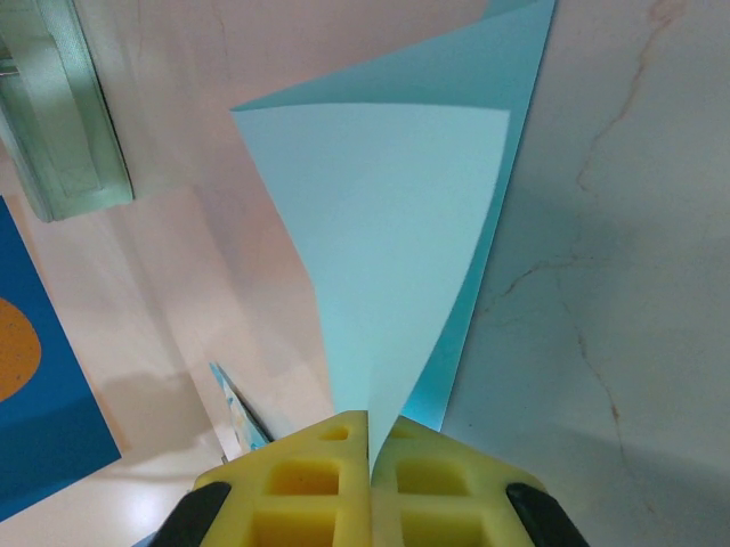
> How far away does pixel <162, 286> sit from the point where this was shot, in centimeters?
57.1 cm
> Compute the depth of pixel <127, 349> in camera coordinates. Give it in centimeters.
67.2 cm
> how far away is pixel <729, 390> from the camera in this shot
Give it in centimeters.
7.6 cm
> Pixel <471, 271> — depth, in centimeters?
11.2 cm
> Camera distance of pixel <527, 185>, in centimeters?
9.3 cm
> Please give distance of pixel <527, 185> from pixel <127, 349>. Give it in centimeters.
71.1 cm
